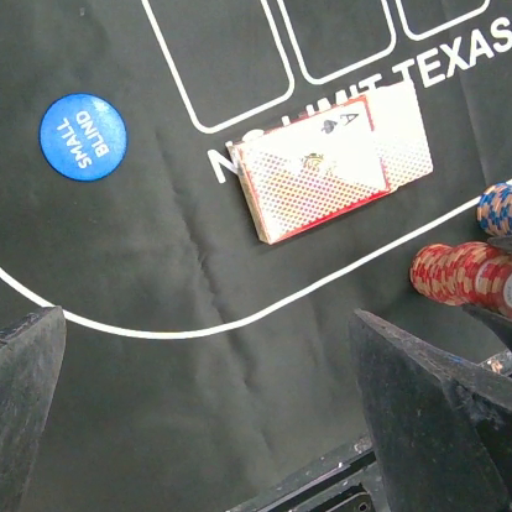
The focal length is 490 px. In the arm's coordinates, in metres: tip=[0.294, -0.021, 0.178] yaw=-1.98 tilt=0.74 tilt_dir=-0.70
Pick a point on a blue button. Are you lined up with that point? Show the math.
Blue button: pixel (84, 130)
Going straight down, the gripper lands at: (140, 246)
Gap right in the picture ≈ -0.033 m
Gap up in the picture ≈ 0.069 m
Picture right, in the arm's axes = (cos(yaw), sin(yaw)) = (cos(-1.98), sin(-1.98)) = (-0.398, -0.917)
Picture up, in the arm's axes = (-sin(yaw), cos(yaw)) = (0.917, -0.398)
Move = gap right * picture right + gap up * picture up = -0.033 * (-0.398, -0.917) + 0.069 * (0.917, -0.398) = (0.076, 0.003) m
Target = tip + move = (0.294, -0.021) + (0.076, 0.003) = (0.370, -0.018) m
Length of the move = sqrt(0.076^2 + 0.003^2) = 0.076 m
Lined up (within 0.02 m)? 0.076 >= 0.02, so no
